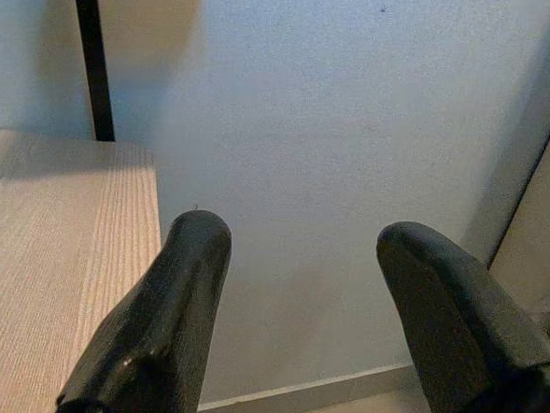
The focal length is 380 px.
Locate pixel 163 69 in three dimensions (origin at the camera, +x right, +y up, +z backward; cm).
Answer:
(-12.5, 15.4, -42.7)

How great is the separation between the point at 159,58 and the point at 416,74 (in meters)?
0.358

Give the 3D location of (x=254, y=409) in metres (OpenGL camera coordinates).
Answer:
(-0.045, -0.453, -0.843)

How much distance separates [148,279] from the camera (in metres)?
0.071

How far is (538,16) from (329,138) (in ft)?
1.210

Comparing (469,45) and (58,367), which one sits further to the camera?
(469,45)

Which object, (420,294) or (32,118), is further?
(32,118)

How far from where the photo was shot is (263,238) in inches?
23.92

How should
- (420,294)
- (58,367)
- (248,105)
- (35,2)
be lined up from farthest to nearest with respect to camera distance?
(248,105)
(35,2)
(58,367)
(420,294)

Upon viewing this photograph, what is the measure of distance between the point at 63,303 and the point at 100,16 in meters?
0.300

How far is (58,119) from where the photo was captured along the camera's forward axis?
1.351 feet

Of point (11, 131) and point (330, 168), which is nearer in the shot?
point (11, 131)

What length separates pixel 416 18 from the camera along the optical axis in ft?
1.658

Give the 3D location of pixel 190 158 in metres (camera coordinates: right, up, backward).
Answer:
(-0.110, 0.062, -0.494)

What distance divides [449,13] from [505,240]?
19.56 inches

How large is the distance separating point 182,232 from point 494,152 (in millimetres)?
736

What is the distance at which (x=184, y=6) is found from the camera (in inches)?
15.84

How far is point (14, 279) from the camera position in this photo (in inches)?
8.51

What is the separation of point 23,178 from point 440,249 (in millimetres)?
348

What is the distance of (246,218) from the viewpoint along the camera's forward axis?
576 mm

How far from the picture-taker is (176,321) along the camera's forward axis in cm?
6.3

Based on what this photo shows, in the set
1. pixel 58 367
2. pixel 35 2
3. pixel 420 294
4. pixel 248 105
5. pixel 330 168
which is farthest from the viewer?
pixel 330 168

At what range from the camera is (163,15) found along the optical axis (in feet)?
1.310
